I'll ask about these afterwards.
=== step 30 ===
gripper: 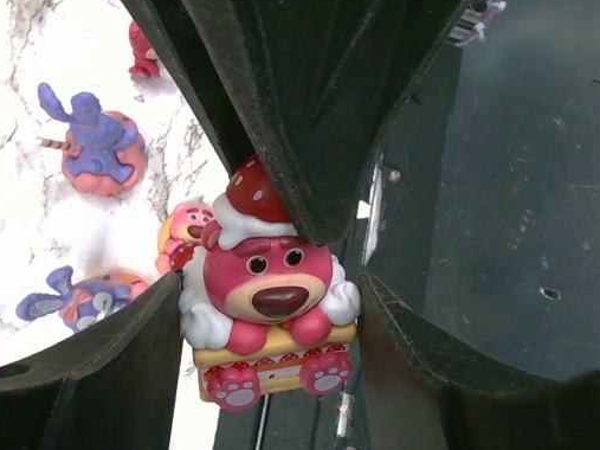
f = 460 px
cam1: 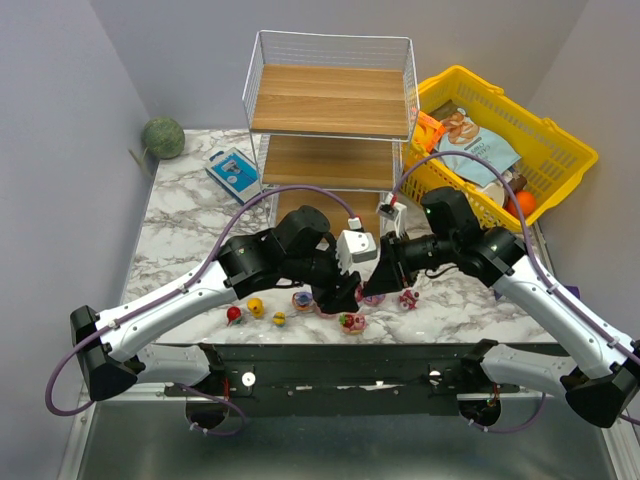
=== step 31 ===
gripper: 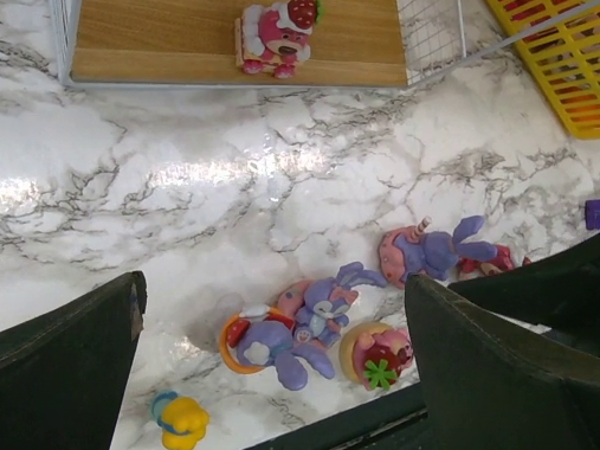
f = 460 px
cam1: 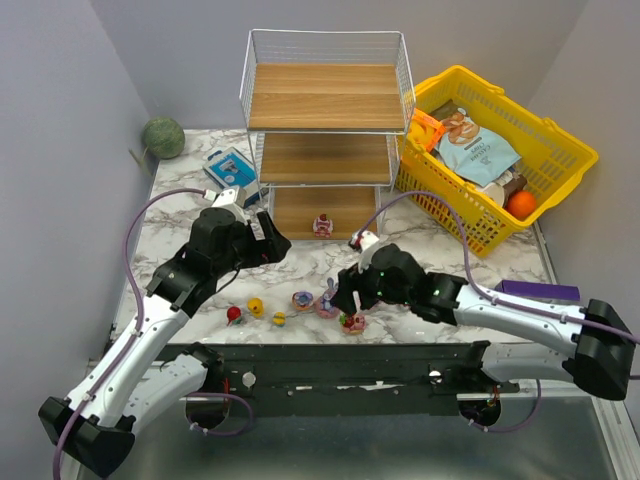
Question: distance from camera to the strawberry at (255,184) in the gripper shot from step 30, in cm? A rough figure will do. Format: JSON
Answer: {"answer_cm": 11}

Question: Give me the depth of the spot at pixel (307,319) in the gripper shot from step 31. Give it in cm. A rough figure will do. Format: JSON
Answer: {"answer_cm": 35}

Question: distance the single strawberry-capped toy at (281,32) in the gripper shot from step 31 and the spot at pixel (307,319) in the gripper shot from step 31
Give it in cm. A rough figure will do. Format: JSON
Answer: {"answer_cm": 21}

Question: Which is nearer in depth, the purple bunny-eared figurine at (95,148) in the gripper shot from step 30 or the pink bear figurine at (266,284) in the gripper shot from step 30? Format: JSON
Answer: {"answer": "pink bear figurine"}

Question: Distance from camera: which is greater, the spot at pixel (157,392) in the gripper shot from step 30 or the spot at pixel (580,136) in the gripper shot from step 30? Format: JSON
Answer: {"answer": "spot at pixel (580,136) in the gripper shot from step 30"}

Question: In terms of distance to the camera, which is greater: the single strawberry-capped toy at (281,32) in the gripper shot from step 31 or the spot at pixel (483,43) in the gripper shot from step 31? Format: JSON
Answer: {"answer": "spot at pixel (483,43) in the gripper shot from step 31"}

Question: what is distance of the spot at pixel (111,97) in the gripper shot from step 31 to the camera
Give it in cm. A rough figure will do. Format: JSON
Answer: {"answer_cm": 32}

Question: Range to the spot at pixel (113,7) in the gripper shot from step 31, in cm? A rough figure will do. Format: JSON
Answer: {"answer_cm": 31}

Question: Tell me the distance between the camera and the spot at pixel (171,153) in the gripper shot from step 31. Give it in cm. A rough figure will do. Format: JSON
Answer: {"answer_cm": 34}

